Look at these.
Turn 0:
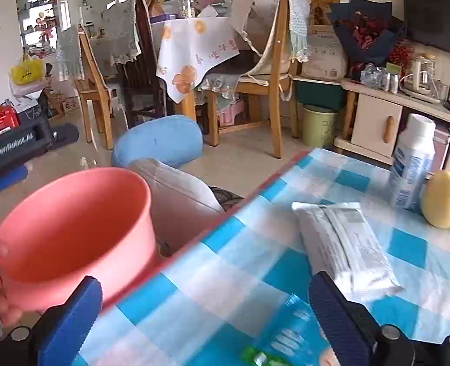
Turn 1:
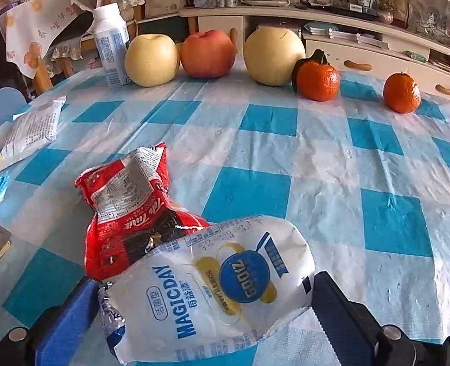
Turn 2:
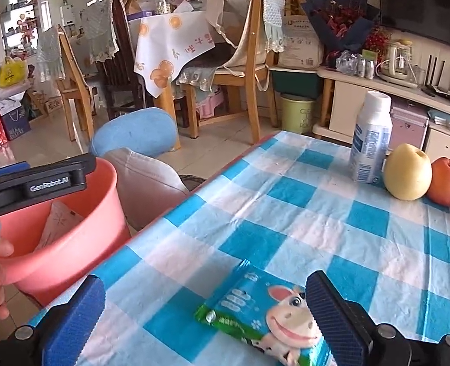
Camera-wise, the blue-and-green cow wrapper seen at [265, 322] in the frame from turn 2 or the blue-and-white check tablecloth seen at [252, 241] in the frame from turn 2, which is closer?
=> The blue-and-green cow wrapper is closest.
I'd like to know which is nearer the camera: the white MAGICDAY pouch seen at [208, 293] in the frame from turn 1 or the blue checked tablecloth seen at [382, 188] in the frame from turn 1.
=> The white MAGICDAY pouch sits closer.
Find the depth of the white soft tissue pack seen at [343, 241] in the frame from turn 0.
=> It's roughly 25.1 centimetres from the lens.
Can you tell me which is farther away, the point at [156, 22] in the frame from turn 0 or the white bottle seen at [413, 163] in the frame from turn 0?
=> I'd go with the point at [156, 22] in the frame from turn 0.
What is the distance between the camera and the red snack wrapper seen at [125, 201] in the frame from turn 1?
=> 15.8 centimetres, roughly.
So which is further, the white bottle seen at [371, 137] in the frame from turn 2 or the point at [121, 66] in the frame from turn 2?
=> The more distant is the point at [121, 66] in the frame from turn 2.
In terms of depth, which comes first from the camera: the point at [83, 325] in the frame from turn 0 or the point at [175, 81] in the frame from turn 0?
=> Closer: the point at [83, 325] in the frame from turn 0
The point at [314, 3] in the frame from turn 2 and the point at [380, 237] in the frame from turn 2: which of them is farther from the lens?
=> The point at [314, 3] in the frame from turn 2, by depth.
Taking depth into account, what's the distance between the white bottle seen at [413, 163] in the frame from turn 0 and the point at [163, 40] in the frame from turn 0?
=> Best guess: 116.6 centimetres.
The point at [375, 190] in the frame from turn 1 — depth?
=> 18.4 centimetres or so.
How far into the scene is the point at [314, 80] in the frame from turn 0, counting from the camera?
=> Roughly 137.0 centimetres from the viewpoint.
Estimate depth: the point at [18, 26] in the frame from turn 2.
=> 249.1 centimetres or so.
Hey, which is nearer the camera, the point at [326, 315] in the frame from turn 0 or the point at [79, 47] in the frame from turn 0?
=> The point at [326, 315] in the frame from turn 0 is nearer.
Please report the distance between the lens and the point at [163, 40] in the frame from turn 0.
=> Estimated at 110.4 centimetres.
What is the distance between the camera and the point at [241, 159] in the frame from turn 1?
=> Around 21.9 centimetres.
